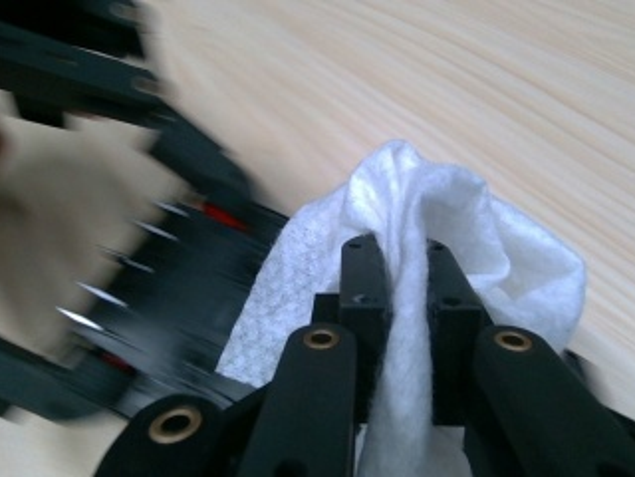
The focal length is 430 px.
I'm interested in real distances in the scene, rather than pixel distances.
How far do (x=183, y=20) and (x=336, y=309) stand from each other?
0.254 m

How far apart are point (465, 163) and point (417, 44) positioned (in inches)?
3.42

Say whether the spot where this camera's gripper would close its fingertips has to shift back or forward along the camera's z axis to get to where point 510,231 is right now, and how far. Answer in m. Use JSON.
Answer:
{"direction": "back", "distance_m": 0.018}

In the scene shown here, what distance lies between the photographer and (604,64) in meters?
0.200

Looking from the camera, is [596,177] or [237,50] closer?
[596,177]

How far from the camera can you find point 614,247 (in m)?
0.150

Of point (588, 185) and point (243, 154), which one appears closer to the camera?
point (588, 185)

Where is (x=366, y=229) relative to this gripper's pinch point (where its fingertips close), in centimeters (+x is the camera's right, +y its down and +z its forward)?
(-0.7, -0.8, -1.9)

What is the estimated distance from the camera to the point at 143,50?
14.1 centimetres

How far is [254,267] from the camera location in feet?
0.381

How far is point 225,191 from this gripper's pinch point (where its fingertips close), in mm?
56

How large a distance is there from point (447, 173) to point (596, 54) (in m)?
0.179

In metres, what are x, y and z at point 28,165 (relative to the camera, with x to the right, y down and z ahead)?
(-0.139, -0.035, 0.217)

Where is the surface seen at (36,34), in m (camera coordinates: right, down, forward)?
(-0.076, -0.056, 0.123)

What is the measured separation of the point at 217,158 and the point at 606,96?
0.581 ft

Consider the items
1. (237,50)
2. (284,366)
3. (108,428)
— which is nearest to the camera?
(284,366)

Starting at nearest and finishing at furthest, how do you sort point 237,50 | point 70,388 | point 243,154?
point 70,388 → point 243,154 → point 237,50

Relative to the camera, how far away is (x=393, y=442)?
6.9cm

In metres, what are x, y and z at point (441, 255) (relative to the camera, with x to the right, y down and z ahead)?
(0.025, 0.003, 0.086)

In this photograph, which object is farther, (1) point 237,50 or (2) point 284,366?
(1) point 237,50

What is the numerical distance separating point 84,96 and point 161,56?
141 mm

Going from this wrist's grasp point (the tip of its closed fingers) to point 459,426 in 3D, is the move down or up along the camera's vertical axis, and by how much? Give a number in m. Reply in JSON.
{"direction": "down", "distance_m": 0.026}

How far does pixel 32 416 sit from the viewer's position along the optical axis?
0.149m

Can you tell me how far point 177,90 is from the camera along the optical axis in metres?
0.234

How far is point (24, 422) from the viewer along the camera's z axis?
0.149 metres

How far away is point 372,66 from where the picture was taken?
0.222 meters

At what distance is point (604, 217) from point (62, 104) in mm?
187
